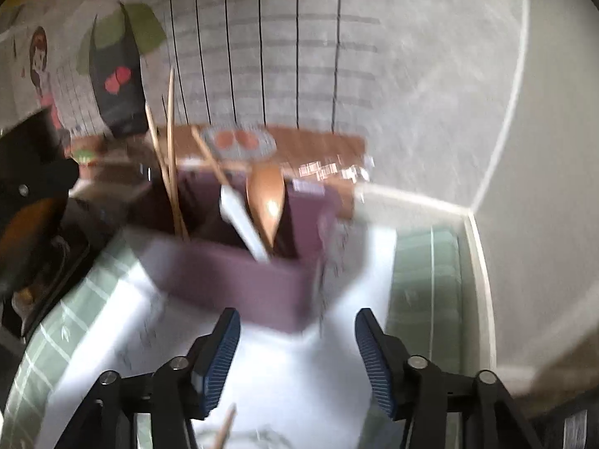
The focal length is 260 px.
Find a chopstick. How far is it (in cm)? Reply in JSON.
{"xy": [219, 445], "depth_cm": 15.2}
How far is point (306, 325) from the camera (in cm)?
22.3
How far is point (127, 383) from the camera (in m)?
0.064
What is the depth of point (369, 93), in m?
0.213
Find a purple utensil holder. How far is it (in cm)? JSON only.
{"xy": [210, 271], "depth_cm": 17.5}
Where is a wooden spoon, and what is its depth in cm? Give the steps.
Location: (265, 185)
Edges: (265, 163), (265, 245)
Span in pixels = 245 - 163 = 82 px
Physical span ~ 6.5 cm
Distance from the camera = focal length * physical span / span in pixels = 260 * 6.5 / 82 = 20.6 cm
